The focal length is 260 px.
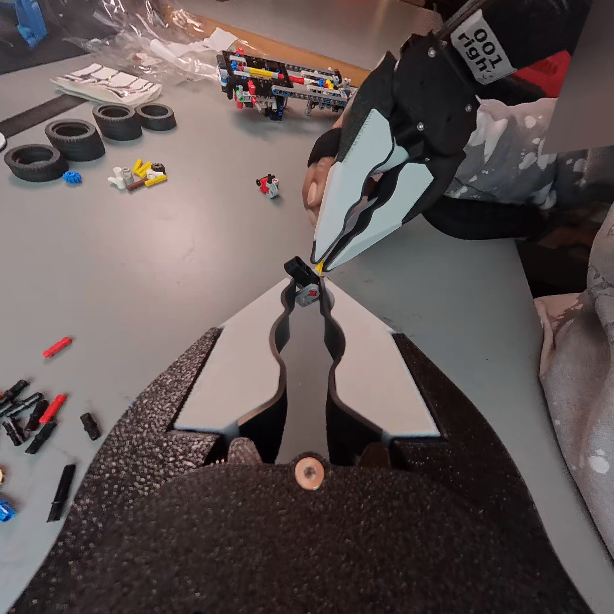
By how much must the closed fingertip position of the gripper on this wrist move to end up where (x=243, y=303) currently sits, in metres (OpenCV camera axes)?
(-0.053, 0.011, 0.061)

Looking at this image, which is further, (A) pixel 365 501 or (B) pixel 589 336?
(B) pixel 589 336

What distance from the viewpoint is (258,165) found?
0.324m

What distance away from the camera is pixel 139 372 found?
0.171m

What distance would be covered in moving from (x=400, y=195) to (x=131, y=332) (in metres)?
0.214

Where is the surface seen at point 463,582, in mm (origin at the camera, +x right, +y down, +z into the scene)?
(24, 42, 39)

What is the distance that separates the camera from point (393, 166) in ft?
0.633

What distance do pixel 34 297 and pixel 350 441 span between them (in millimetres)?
242

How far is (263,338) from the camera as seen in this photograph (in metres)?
0.092

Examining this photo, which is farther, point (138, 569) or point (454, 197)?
point (454, 197)

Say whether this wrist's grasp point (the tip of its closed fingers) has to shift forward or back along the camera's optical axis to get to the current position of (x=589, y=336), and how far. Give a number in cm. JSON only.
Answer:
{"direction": "forward", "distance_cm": 5.2}

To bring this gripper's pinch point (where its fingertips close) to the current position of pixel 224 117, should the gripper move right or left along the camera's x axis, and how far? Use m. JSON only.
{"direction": "left", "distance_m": 0.120}

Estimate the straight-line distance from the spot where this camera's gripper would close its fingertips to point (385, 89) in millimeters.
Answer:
134

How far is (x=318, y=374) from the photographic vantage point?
0.628 ft

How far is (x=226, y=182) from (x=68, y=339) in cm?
21.6

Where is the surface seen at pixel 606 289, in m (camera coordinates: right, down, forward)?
(0.234, -0.013, 0.201)

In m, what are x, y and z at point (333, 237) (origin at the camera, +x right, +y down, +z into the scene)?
(0.018, -0.046, 0.171)

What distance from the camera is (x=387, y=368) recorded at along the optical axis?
3.17 inches

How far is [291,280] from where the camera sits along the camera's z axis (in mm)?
129

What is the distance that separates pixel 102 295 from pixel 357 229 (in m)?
0.197

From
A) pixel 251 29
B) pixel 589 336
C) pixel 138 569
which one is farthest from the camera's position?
pixel 251 29

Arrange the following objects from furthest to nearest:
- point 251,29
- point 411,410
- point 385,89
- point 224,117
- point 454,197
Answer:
point 251,29, point 224,117, point 454,197, point 385,89, point 411,410

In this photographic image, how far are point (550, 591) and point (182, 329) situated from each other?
203mm

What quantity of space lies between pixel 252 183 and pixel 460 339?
276 mm

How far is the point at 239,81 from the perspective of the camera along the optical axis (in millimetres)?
338

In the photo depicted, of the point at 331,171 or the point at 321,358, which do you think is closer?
the point at 331,171

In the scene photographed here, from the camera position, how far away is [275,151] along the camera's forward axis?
34.9cm
